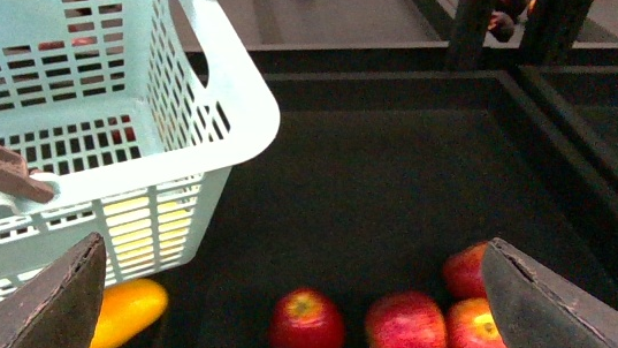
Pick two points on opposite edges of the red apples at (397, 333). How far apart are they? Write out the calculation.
Physical size: about 7.3 cm
Opposite edges: (366, 333), (447, 333)
Apparent size = 447 - 366 = 81 px
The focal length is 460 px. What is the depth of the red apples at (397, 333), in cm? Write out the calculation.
Distance = focal length * physical size / apparent size = 460 * 7.3 / 81 = 41.5 cm
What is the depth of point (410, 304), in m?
0.44
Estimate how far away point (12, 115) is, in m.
0.46
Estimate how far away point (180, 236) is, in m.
0.33
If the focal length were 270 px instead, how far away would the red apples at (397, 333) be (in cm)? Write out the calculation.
Distance = focal length * physical size / apparent size = 270 * 7.3 / 81 = 24.3 cm
